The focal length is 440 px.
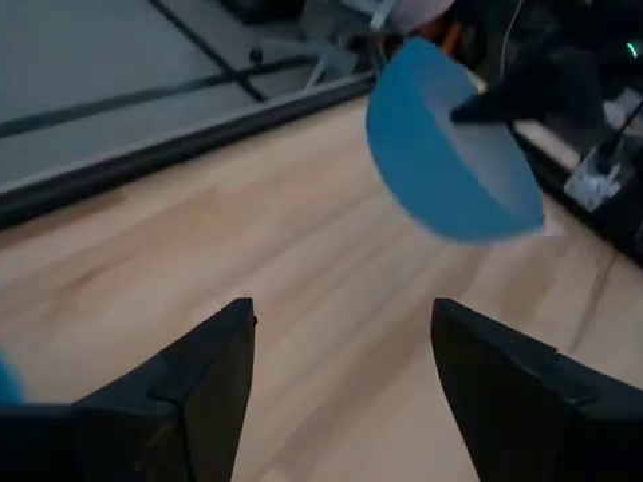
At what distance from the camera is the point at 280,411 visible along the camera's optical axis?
0.302 metres

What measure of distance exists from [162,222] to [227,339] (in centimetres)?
31.1

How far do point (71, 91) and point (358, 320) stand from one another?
164.1cm

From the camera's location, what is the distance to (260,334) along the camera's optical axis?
0.334 meters

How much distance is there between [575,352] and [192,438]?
47.6cm

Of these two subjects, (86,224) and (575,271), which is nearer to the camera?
(86,224)

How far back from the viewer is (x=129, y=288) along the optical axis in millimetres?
318

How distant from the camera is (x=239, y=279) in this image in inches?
14.05

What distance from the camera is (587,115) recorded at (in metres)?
0.291

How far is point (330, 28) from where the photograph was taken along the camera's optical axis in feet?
7.805

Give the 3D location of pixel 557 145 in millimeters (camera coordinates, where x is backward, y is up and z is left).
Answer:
(-703, 154, -379)

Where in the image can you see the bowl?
(448, 154)

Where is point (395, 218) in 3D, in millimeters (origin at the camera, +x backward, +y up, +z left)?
(-473, 24, -80)

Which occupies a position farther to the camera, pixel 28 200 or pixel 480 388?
pixel 28 200

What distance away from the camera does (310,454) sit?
291 mm

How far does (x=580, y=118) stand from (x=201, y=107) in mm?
1664

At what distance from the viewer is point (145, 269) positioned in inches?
13.08

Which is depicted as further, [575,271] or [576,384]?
[575,271]
